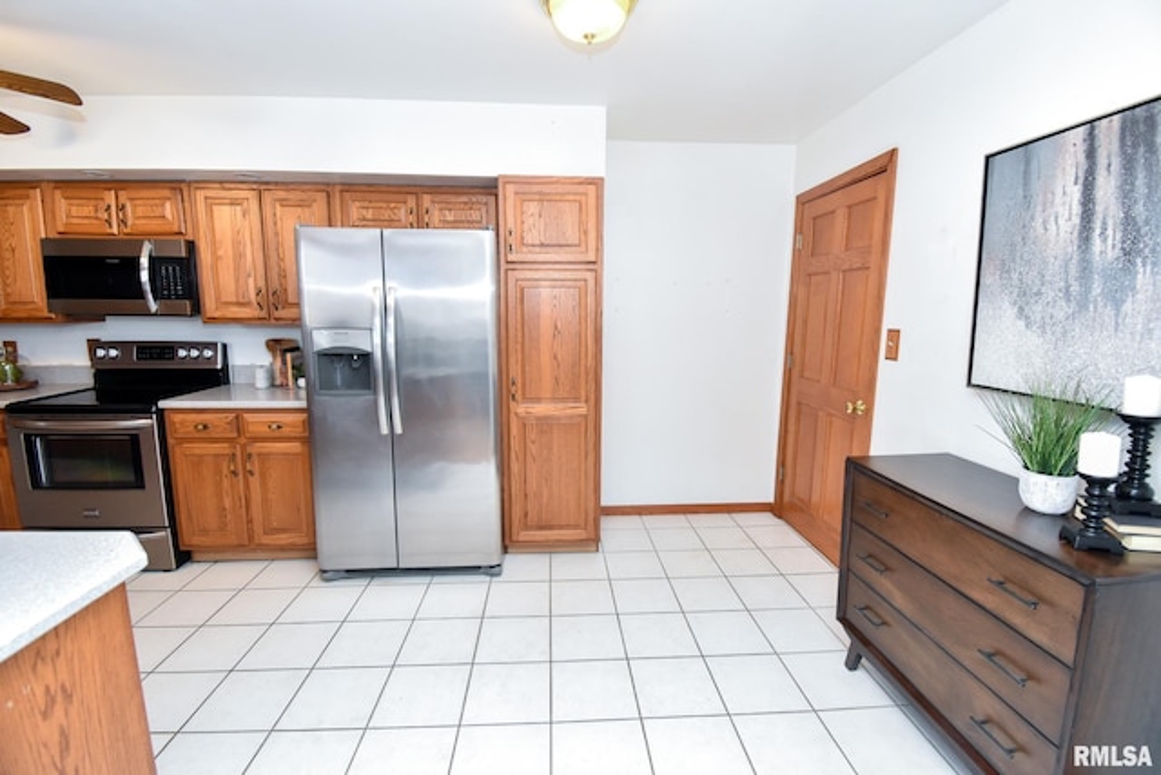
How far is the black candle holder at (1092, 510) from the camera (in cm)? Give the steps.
Edge pixels: (1091, 476), (1091, 551)
Actual size ≈ 17.9 cm
Apparent size = 551 - 476 = 75 px
Focal length ≈ 520 px
Depth = focal length * actual size / apparent size = 520 * 17.9 / 75 = 124.1 cm
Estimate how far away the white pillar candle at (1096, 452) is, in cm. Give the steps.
Edge pixels: (1099, 431), (1099, 479)
Actual size ≈ 11.2 cm
Apparent size = 479 - 431 = 48 px
Depth = focal length * actual size / apparent size = 520 * 11.2 / 48 = 121.3 cm
